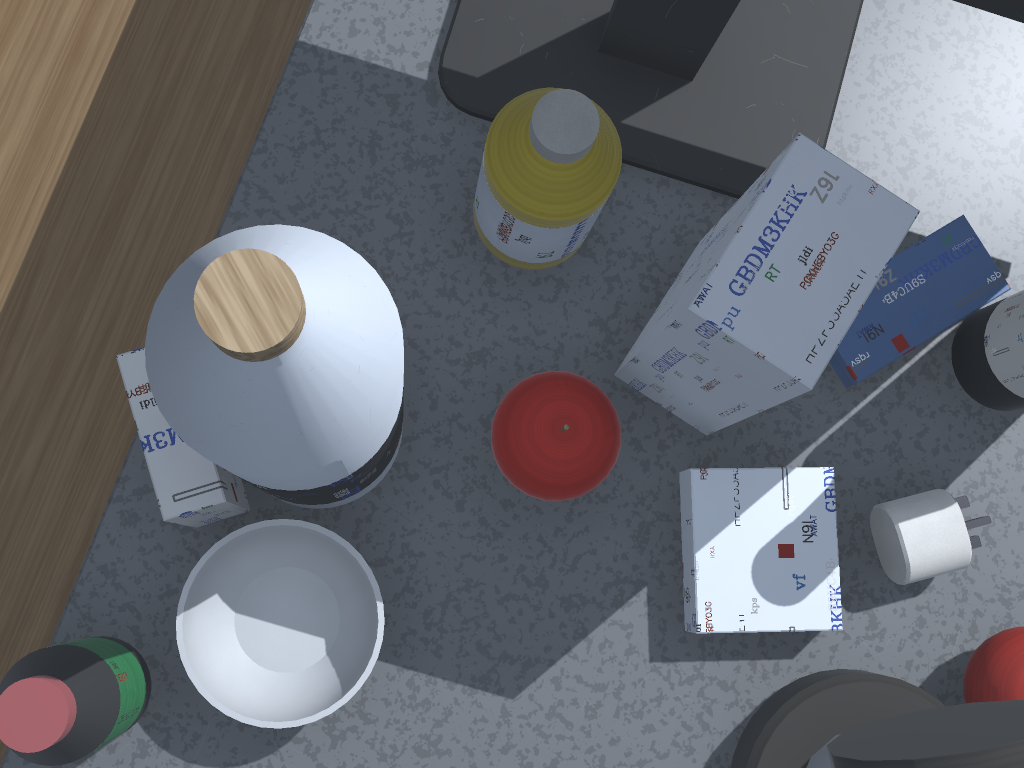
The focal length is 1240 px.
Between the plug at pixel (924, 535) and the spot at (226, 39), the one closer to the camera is the plug at pixel (924, 535).
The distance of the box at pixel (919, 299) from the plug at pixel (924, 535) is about 12.9 centimeters.
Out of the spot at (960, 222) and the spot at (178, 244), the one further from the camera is the spot at (178, 244).
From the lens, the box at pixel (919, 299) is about 67.4 centimeters away.
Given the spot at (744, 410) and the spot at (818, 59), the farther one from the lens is the spot at (818, 59).
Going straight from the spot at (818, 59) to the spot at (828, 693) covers 34.7 centimeters.
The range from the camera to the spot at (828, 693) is 62.5 centimeters.
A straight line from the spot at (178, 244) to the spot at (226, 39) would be 24.4 centimeters long.
